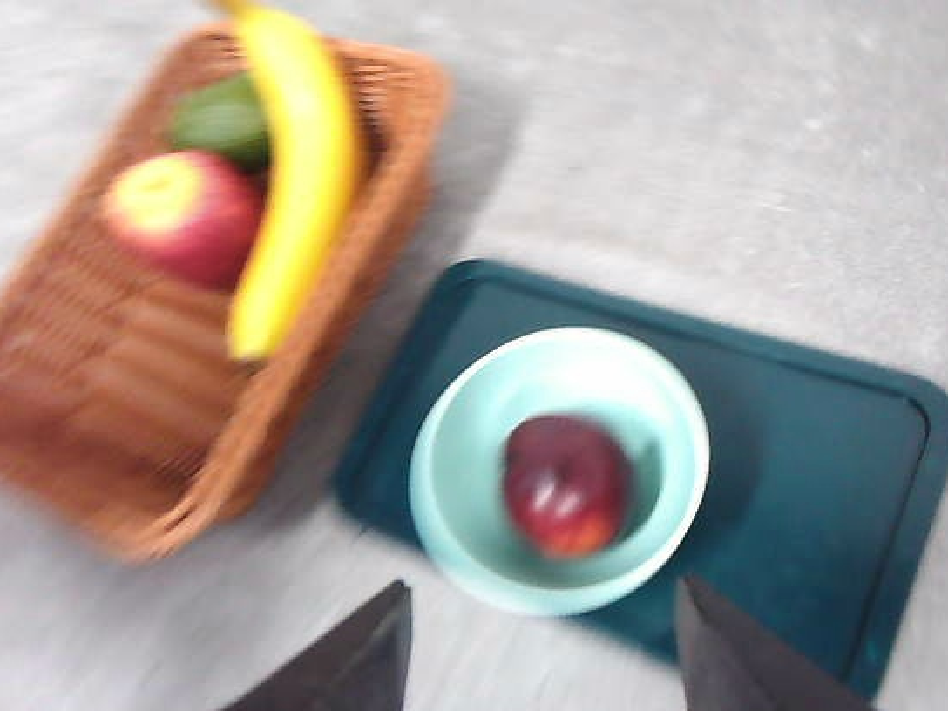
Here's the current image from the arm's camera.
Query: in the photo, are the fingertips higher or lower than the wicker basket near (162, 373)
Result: Lower.
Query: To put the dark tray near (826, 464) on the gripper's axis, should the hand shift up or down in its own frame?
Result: Down.
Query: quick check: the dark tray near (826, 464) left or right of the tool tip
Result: Right.
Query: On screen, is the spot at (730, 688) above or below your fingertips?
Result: Below.
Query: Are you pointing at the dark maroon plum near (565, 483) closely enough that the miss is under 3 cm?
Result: Nope.
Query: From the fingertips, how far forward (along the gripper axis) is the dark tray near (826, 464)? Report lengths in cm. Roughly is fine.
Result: About 21 cm.
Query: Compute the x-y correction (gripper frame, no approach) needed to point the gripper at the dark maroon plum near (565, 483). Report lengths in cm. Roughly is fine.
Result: 1 cm right; 7 cm down.
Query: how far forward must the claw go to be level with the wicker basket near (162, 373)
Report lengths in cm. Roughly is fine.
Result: About 32 cm.
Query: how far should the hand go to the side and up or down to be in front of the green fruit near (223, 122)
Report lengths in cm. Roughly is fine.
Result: 17 cm left; 7 cm up.
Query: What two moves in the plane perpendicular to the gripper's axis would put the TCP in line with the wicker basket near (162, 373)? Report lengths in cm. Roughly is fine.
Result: 21 cm left; 7 cm down.
